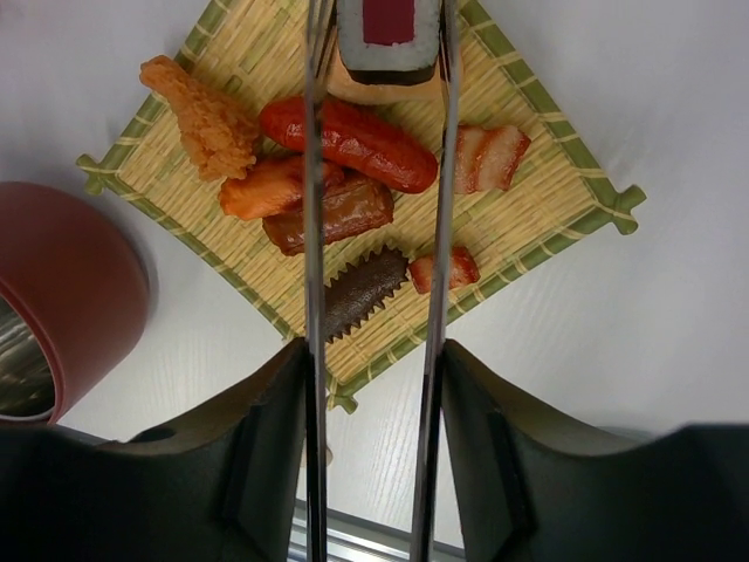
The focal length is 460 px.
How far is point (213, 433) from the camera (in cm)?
7.3
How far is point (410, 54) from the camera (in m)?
0.185
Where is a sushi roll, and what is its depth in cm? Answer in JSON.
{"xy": [390, 36], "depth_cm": 18.4}
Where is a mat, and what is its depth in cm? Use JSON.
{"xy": [540, 198], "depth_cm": 23.3}
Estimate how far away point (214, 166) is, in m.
0.233
